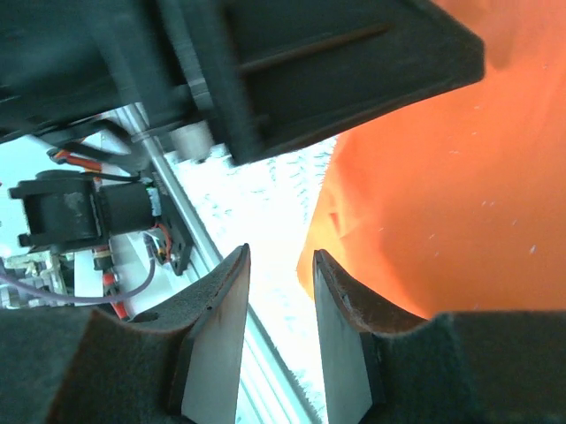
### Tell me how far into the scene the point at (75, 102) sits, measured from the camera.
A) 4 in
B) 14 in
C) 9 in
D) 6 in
A) 4 in

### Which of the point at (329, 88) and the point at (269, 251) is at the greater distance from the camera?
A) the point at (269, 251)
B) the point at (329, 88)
A) the point at (269, 251)

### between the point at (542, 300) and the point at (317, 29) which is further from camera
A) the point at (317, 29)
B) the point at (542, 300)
B) the point at (542, 300)

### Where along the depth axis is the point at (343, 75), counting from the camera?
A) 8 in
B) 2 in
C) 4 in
C) 4 in

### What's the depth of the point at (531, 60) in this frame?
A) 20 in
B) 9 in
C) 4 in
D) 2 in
C) 4 in

